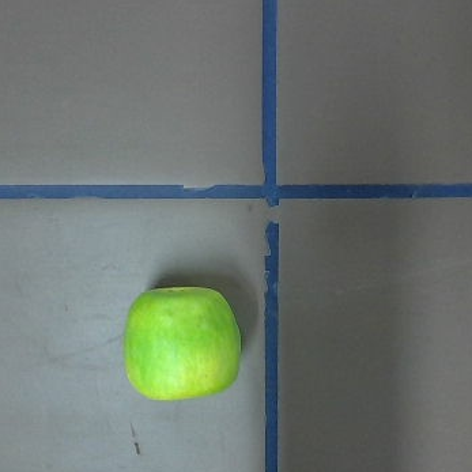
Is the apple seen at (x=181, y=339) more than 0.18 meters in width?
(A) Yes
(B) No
B
